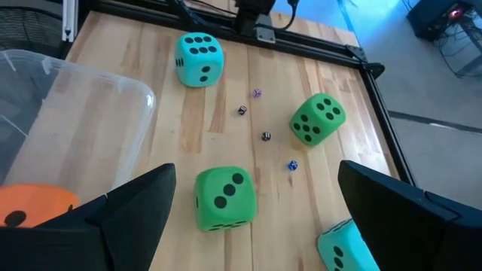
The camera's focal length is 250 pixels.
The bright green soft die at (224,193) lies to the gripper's left.
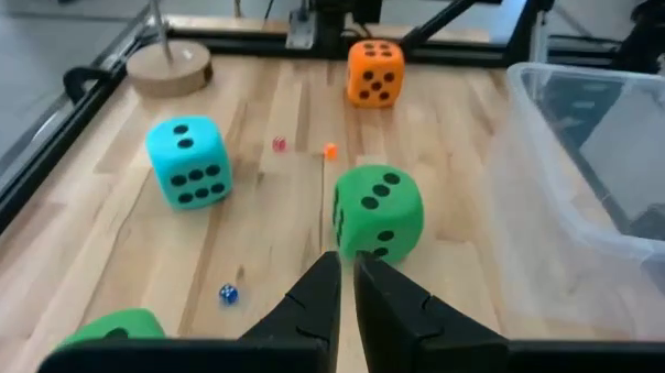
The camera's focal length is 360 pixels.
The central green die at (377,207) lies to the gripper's right.
